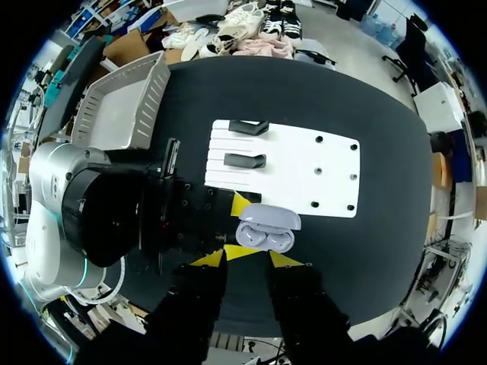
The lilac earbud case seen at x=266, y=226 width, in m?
0.046 metres

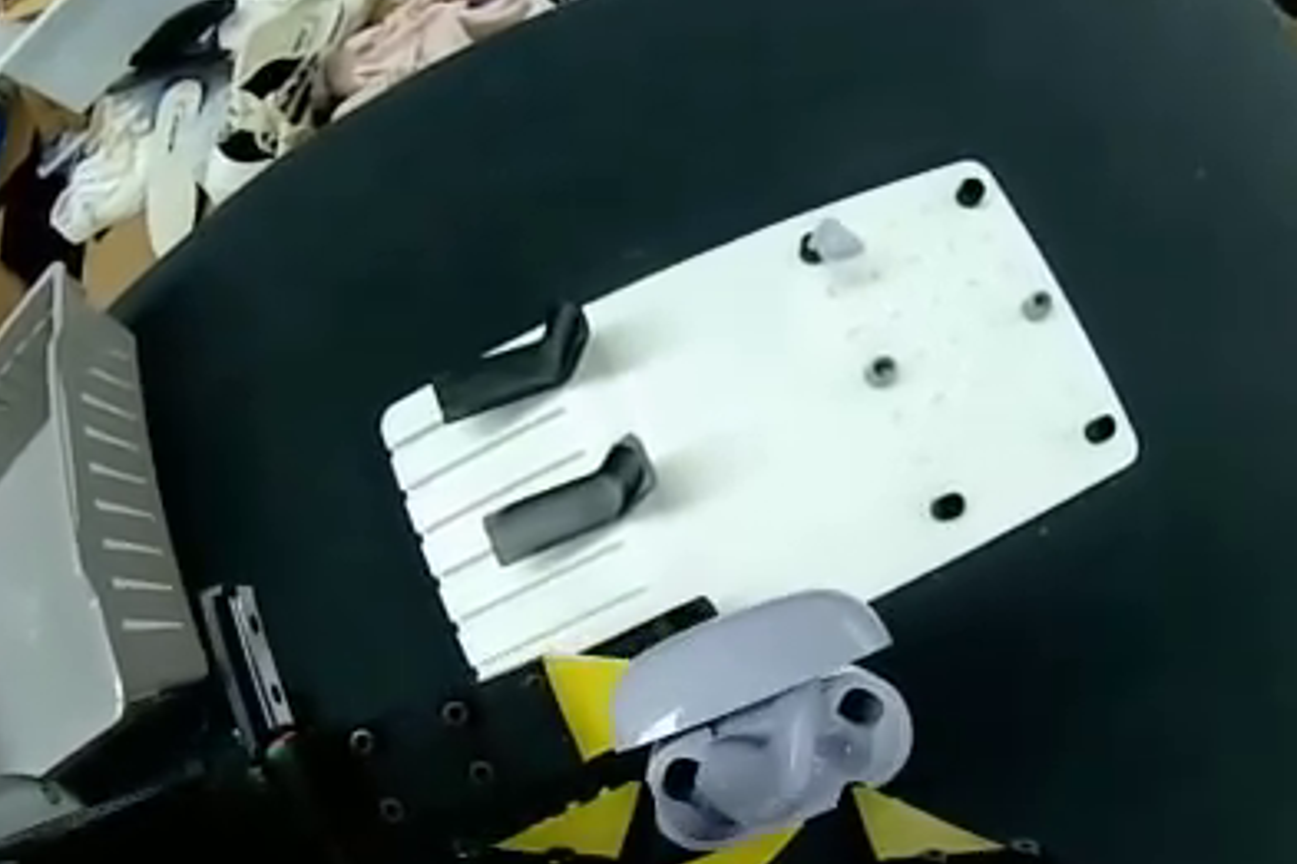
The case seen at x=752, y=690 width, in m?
0.042 metres

